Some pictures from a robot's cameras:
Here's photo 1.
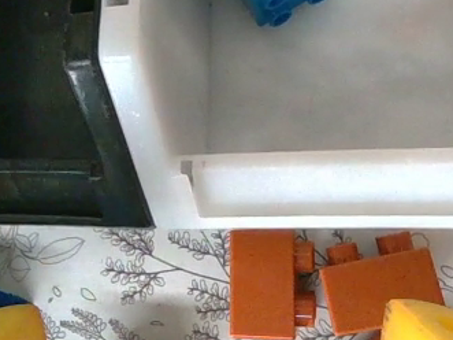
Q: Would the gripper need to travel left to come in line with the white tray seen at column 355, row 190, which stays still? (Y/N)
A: N.
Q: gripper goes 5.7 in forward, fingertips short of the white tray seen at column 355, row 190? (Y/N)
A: N.
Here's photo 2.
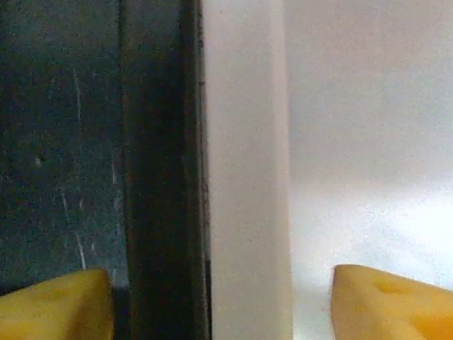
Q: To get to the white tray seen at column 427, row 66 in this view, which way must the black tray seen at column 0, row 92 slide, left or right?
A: Right.
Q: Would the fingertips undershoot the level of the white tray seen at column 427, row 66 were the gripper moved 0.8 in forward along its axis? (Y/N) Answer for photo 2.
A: Y.
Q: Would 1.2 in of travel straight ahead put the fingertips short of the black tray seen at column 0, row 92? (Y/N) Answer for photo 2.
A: Y.
